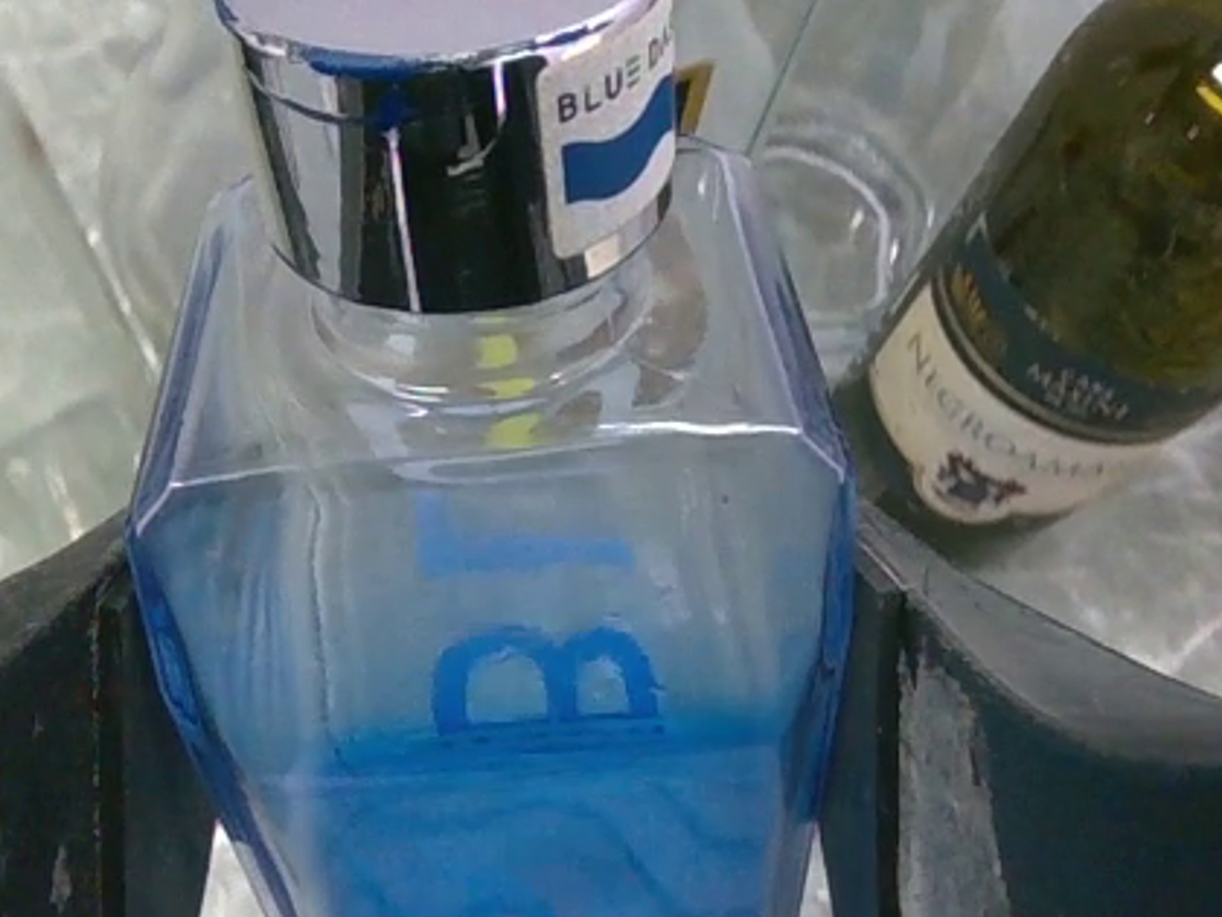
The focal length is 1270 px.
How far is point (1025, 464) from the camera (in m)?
0.301
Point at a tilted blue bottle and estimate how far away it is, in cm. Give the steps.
Location: (487, 615)
Endpoints: (141, 458), (845, 458)
Apparent size = 845 - 141 = 704 px
Real size ≈ 6.0 cm
Depth = focal length × real size / apparent size = 1270 × 6.0 / 704 = 10.8 cm
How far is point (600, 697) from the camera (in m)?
0.104
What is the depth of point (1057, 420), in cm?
28.0
